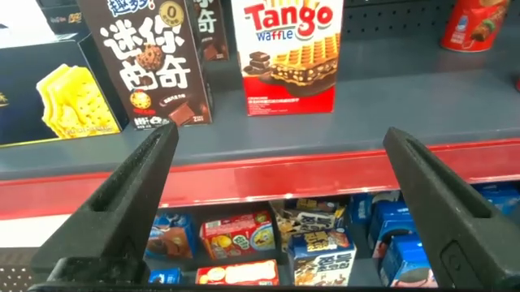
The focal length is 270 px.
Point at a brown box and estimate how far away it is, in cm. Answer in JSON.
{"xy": [147, 40], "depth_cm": 23.8}
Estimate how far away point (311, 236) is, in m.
0.465
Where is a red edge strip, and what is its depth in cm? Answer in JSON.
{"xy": [351, 173], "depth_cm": 25.9}
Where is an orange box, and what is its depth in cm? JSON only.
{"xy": [239, 235], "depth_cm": 57.1}
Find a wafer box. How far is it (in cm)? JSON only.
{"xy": [288, 29], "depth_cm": 24.2}
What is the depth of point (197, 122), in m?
0.299
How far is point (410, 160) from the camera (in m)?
0.104
